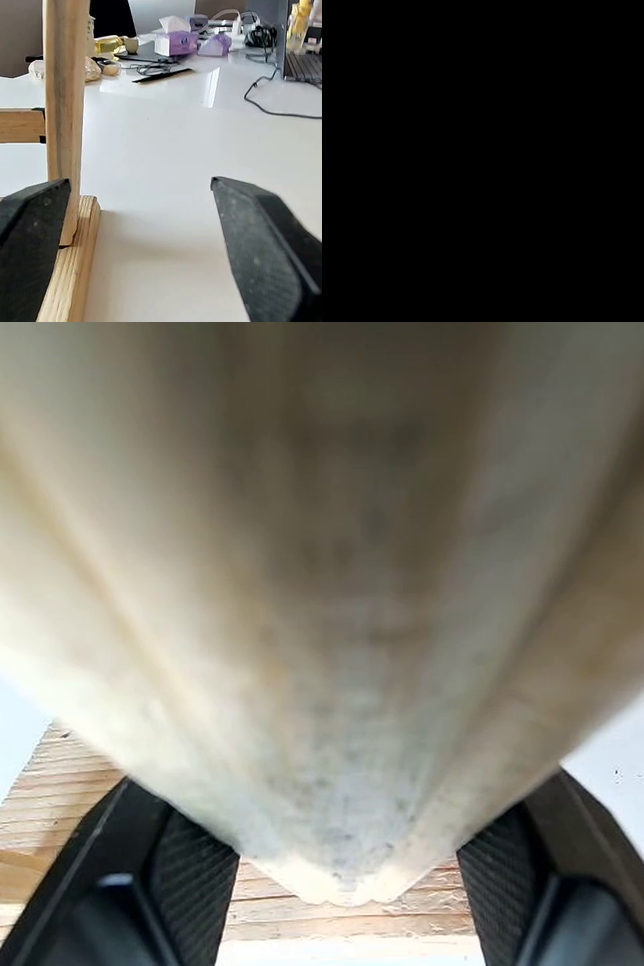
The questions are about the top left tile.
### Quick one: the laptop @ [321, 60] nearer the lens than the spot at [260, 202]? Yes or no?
no

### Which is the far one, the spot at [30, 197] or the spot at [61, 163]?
the spot at [61, 163]

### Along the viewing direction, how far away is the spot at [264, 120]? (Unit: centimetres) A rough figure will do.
43 centimetres

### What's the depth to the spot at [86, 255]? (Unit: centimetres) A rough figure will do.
20 centimetres

